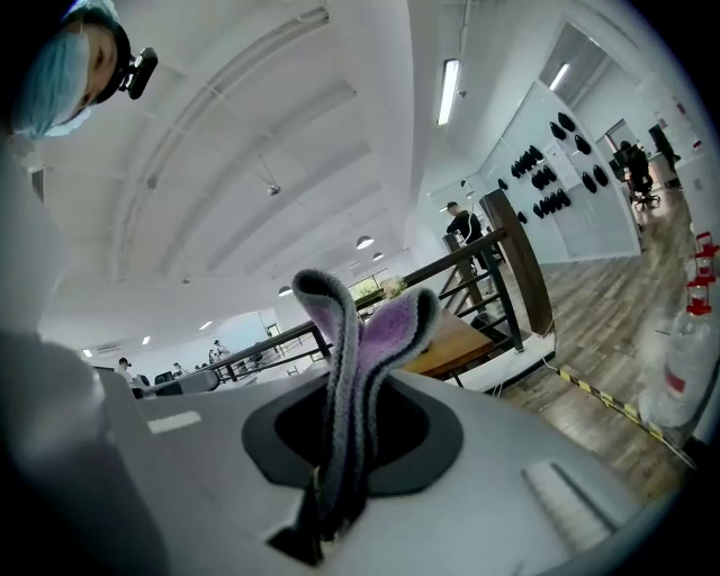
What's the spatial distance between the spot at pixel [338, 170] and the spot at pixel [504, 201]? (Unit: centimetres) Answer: 363.6
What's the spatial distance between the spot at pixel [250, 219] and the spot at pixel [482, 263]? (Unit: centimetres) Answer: 462.5
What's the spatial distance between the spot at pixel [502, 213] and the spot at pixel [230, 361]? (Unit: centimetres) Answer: 323.2
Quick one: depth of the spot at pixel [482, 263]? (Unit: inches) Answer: 47.6
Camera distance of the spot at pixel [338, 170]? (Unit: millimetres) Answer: 3584
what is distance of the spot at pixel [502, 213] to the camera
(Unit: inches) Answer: 41.8
